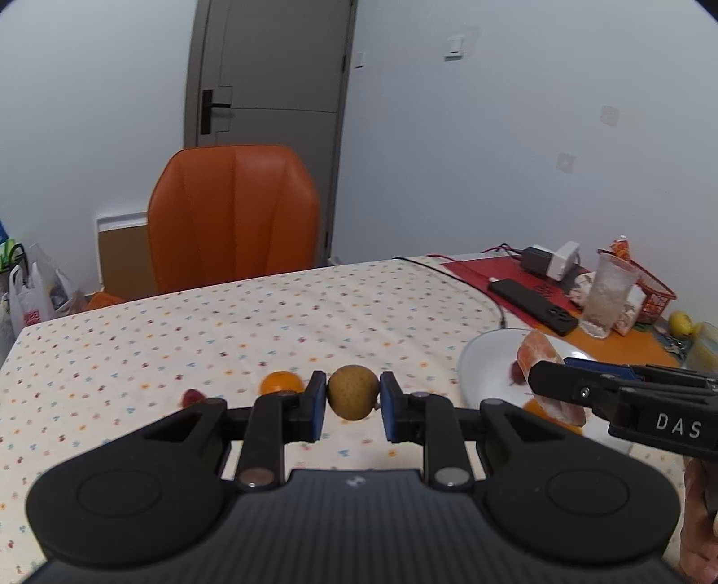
Q: Is point (374, 206) in front of the brown-speckled tan fruit at (353, 392), as seen from the camera?
a. No b. Yes
A: a
Q: Based on this photo, what's the distance between the brown-speckled tan fruit at (353, 392) and the orange chair at (234, 216)?
a. 89 cm b. 183 cm c. 376 cm
A: a
Q: How far does point (309, 340) lie from the point of view of this shot?
a. 37 cm b. 63 cm c. 107 cm
A: a
